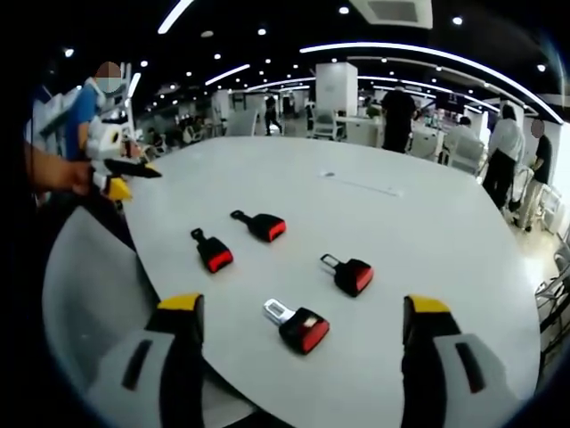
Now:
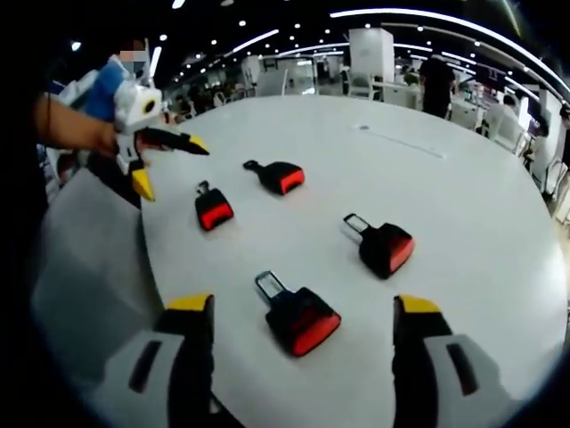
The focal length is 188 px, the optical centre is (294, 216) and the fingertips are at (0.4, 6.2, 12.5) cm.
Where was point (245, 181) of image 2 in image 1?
[235, 229]
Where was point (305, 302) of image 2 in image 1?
[304, 316]
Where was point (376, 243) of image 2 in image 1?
[346, 273]
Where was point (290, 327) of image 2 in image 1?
[297, 332]
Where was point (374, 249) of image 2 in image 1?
[345, 277]
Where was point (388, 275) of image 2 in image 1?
[357, 294]
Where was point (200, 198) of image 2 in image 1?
[201, 245]
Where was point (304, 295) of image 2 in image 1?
[302, 312]
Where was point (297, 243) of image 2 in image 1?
[288, 278]
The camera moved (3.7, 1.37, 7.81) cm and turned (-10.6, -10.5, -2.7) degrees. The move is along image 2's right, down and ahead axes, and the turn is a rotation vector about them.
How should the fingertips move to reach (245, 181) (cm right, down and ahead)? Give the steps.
Same point in image 1: (235, 229)
Lens distortion: small
Without the rotation = (235, 229) rotated by (10.6, 10.5, 2.7) degrees = (271, 192)
Disparity in x = 271 - 245 = 26 px
Pixels from centre = 271 - 294 = -23 px
Depth = (focal length · move right - pixels from centre · move ahead) / disparity = (188 · 3.7 - (-23) · 7.81) / 26 = (695.6 - (-179.63)) / 26 = 875.23 / 26 = 33.7 cm
Right of the camera ≈ -9.1 cm
Down from the camera ≈ -6.5 cm
From the fingertips = (right, down, depth) - fingertips = (-9.1, -6.5, 33.7) - (0.4, 6.2, 12.5) = (-9.5, -12.7, 21.2) cm
Between the fingers? no
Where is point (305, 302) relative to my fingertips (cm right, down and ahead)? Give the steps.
Same point in image 1: (304, 316)
Lens distortion: small
Without the rotation = (304, 316) rotated by (10.6, 10.5, 2.7) degrees = (333, 278)
Disparity in x = 333 - 305 = 28 px
Pixels from centre = 333 - 294 = 39 px
Depth = (focal length · move right - pixels from centre · move ahead) / disparity = (188 · 3.7 - 39 · 7.81) / 28 = (695.6 - 304.59) / 28 = 391.01 / 28 = 14.0 cm
Right of the camera ≈ 0.8 cm
Down from the camera ≈ 6.9 cm
From the fingertips = (right, down, depth) - fingertips = (0.8, 6.9, 14.0) - (0.4, 6.2, 12.5) = (0.4, 0.7, 1.5) cm
Between the fingers? maybe
